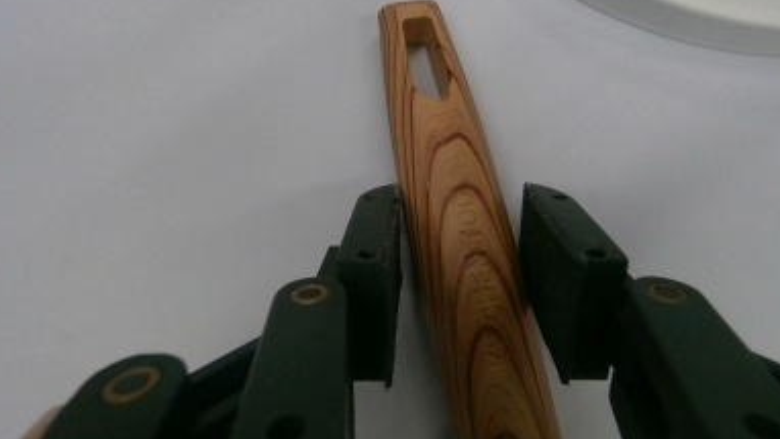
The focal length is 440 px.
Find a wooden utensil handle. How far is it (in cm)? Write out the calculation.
Location: (458, 219)
Edge pixels: (411, 238), (506, 215)
Size in the image = sqrt((506 - 411)^2 + (238 - 215)^2) = 98 px
Physical size: about 1.9 cm
Depth = focal length * physical size / size in the image = 440 * 1.9 / 98 = 8.5 cm
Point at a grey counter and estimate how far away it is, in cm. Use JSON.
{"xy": [137, 107], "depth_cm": 11.5}
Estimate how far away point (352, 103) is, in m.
0.114
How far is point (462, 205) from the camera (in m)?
0.086
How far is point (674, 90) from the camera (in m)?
0.112
